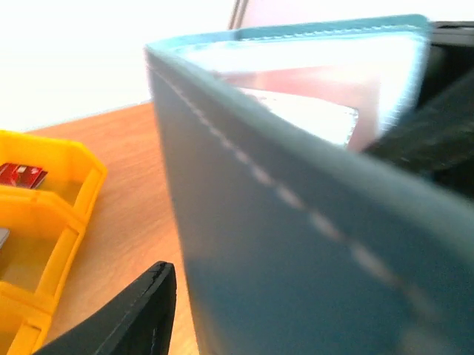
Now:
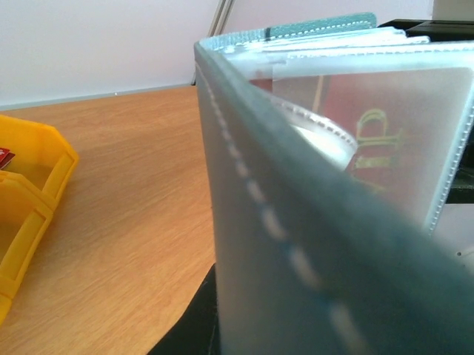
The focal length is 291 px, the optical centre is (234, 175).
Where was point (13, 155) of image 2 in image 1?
[46, 173]
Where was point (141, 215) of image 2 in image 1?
[170, 223]
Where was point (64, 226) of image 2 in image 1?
[96, 239]
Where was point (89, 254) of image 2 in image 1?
[122, 266]
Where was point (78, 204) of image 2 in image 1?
[108, 216]
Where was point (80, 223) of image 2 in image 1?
[112, 236]
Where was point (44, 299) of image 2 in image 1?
[82, 313]
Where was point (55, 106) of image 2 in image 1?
[82, 121]
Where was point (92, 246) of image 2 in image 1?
[124, 258]
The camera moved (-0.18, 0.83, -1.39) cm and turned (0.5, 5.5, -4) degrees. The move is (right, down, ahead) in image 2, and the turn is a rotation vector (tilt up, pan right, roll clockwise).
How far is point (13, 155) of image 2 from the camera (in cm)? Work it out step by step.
Match in image 1: (46, 173)
Lens distortion: small
Without the rotation = (46, 173) rotated by (-0.5, -5.5, 4) degrees = (4, 160)
Disparity in x = 4 - 13 = -9 px, too small to triangulate
Estimated depth: about 43.8 cm
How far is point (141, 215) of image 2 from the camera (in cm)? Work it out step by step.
Match in image 1: (170, 223)
Lens distortion: small
Without the rotation = (170, 223) rotated by (-0.5, -5.5, 4) degrees = (136, 221)
Disparity in y = 221 - 215 = 6 px, too small to triangulate
Estimated depth: about 47.9 cm
